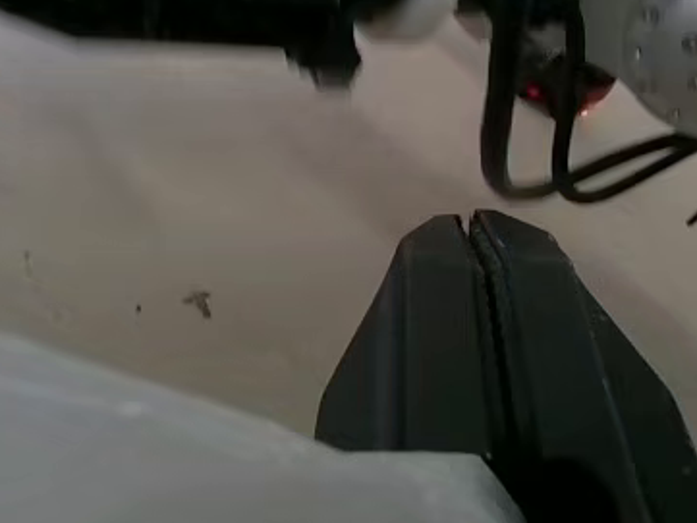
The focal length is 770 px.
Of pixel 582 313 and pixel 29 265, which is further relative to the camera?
pixel 29 265

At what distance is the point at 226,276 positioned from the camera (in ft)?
0.68

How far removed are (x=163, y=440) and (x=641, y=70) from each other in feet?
0.55

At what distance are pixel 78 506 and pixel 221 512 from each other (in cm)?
1.8

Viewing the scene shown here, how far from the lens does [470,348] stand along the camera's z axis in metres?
0.07

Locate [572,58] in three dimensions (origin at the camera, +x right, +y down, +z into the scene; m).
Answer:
(0.065, -0.059, 0.215)

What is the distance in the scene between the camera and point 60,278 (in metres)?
0.18

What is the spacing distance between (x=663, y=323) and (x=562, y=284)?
0.26 m

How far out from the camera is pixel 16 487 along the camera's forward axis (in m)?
0.09

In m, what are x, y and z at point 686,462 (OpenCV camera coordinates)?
(0.029, 0.017, 0.065)

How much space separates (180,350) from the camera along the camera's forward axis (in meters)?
0.18

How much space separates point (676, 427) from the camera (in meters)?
0.07

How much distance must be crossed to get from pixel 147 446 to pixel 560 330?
49 millimetres

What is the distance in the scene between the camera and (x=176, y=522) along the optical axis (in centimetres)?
7.7

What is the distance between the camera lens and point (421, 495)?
0.07 metres

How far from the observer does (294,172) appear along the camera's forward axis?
25.3cm

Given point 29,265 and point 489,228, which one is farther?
point 29,265

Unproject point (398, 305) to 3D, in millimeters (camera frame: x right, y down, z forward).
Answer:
(5, 4, 75)

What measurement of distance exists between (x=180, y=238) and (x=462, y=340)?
0.489ft

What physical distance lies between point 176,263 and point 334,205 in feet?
0.21
